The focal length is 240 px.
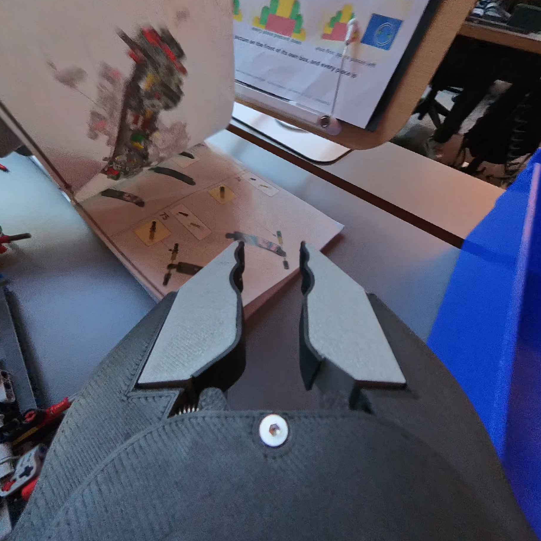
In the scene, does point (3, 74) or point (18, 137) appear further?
point (18, 137)

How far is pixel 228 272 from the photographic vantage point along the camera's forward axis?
10.6 cm

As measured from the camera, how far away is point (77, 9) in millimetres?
140

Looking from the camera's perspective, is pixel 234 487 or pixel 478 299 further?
pixel 478 299

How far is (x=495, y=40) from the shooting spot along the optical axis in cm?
90.4

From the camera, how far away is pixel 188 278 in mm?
217

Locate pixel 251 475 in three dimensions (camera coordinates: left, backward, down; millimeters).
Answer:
(3, -44, 37)

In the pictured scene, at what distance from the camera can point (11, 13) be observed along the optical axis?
0.13 m

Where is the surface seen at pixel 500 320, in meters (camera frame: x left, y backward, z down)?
(-0.110, -0.113, 0.024)

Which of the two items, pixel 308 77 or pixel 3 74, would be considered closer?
pixel 3 74

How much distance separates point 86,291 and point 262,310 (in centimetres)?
15.0

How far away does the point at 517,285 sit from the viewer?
0.385ft

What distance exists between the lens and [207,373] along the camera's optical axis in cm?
6.6

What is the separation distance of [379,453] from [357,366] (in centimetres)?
2.2

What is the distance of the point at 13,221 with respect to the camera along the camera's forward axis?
24.0cm

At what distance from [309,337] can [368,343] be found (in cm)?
1.8

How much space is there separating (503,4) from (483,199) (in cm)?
148.4
